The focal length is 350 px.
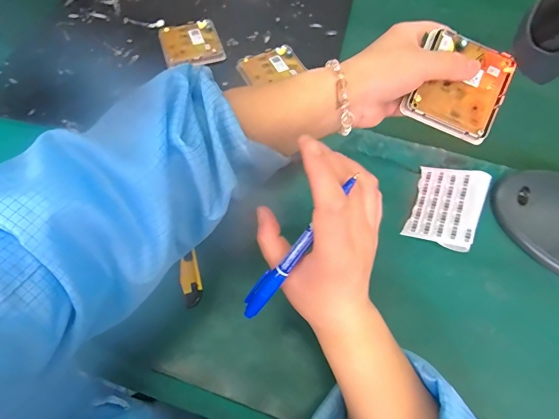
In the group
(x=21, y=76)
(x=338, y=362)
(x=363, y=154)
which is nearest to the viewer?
(x=338, y=362)

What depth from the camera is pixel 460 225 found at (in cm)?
35.6

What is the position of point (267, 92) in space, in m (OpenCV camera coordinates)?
(-0.010, -0.093, 0.278)

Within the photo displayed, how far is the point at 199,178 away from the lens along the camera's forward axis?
0.805 feet

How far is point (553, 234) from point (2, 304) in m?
0.477

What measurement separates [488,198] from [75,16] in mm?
629

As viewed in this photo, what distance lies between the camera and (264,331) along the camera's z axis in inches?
13.58

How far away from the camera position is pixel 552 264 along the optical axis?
1.180 ft

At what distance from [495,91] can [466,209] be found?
12.1cm

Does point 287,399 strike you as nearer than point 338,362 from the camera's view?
No

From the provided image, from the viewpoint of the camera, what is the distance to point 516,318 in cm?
34.6

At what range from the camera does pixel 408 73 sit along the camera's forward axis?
0.904 ft

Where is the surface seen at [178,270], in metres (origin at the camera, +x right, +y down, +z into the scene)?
(-0.100, 0.060, 0.343)

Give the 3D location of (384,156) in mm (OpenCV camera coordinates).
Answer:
(125, -64, 416)

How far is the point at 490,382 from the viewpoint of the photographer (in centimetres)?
32.7

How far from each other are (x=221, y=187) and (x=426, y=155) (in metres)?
0.274

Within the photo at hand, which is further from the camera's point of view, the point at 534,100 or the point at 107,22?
the point at 107,22

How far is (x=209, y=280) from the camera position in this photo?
0.352 meters

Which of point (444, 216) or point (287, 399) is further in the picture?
point (444, 216)

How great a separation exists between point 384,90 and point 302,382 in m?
0.267

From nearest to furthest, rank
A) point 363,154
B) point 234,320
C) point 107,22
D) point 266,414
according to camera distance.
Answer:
point 266,414 < point 234,320 < point 363,154 < point 107,22

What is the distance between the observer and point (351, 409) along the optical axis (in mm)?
260

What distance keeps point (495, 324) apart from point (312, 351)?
0.594 feet
